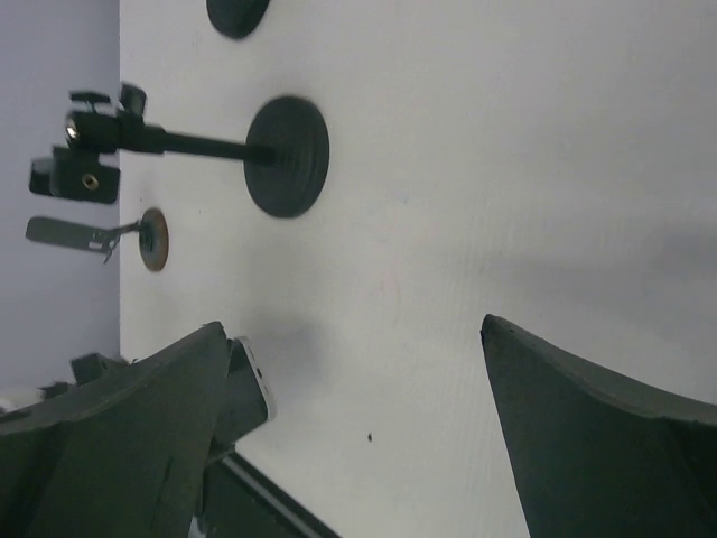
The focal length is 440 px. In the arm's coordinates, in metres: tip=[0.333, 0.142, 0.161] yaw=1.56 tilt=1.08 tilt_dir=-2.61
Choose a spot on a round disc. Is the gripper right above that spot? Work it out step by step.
Round disc: at (285, 187)
Where the gripper would land: (535, 298)
Gap right in the picture ≈ -0.216 m
Gap up in the picture ≈ 0.089 m
Picture right, in the arm's axes = (cos(yaw), sin(yaw)) = (cos(1.56), sin(1.56)) = (0.011, 1.000)
Picture up, in the arm's axes = (-sin(yaw), cos(yaw)) = (-1.000, 0.011)
Move = gap right × picture right + gap up × picture up = -0.216 × (0.011, 1.000) + 0.089 × (-1.000, 0.011) = (-0.091, -0.215) m
New position = tip + move = (0.333, 0.142) + (-0.091, -0.215) = (0.242, -0.073) m
Length of the move = √((-0.091)² + (-0.215)²) = 0.233 m
Lined up (within 0.02 m)? 0.233 ≥ 0.02, so no
